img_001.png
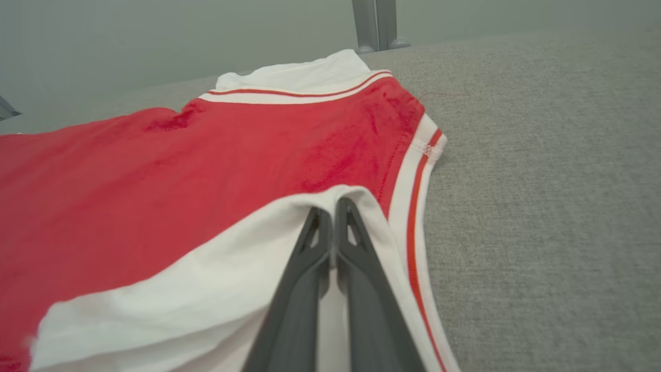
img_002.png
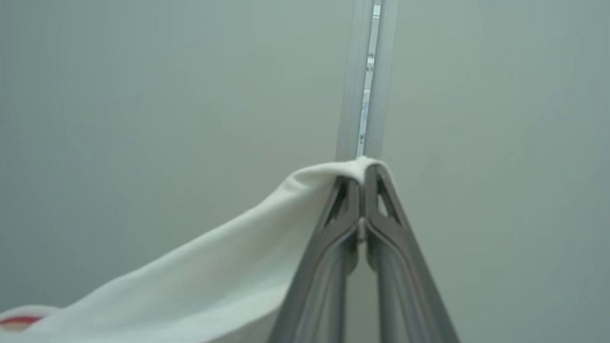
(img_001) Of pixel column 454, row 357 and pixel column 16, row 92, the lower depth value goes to pixel column 454, row 357.
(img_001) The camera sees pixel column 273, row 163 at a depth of 17.8 centimetres.
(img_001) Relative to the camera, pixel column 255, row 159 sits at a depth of 18.5 centimetres.
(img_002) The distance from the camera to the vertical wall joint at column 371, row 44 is 57.4 centimetres.
